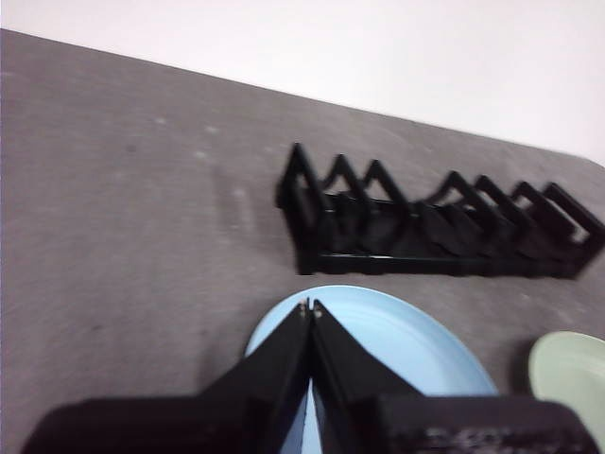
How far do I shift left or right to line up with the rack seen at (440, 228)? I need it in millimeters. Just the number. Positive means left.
-159

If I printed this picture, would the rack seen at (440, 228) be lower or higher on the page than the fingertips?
higher

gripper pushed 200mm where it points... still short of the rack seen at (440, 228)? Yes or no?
yes

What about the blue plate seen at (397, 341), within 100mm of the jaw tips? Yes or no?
no

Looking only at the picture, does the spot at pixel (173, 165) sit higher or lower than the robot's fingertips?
higher

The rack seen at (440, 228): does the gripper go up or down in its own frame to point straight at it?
down

